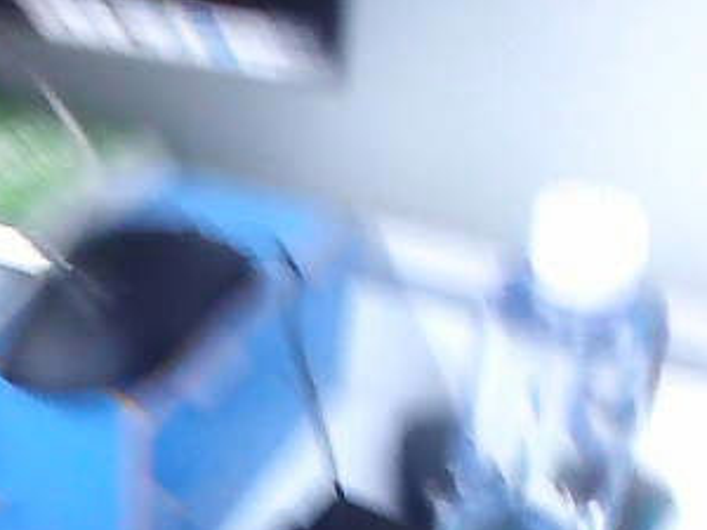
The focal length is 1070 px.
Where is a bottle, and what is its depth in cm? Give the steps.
Location: (573, 335)
Opposite edges: (467, 422), (631, 467)
Size in the image = √((631 - 467)² + (467 - 422)²) = 170 px
True size ≈ 5.3 cm
Distance from the camera = focal length × true size / size in the image = 1070 × 5.3 / 170 = 33.4 cm
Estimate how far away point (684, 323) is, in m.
0.52
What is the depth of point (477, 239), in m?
0.55
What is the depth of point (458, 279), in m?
0.55
